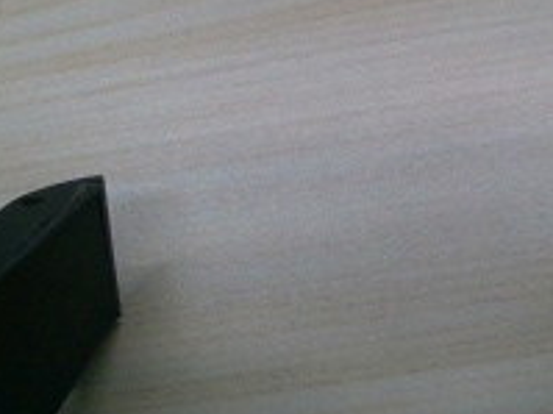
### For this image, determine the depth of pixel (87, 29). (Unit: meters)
0.130 m

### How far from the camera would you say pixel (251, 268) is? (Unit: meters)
0.106 m

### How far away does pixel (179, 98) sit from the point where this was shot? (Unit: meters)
0.121 m

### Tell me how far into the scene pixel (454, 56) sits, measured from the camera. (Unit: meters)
0.117 m

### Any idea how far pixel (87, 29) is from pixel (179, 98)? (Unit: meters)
0.027 m

